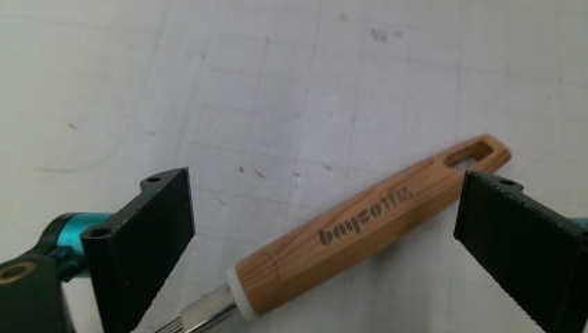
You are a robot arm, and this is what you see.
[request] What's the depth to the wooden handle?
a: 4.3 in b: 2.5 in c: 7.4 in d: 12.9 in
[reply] a
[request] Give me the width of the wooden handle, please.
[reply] 0.9 in
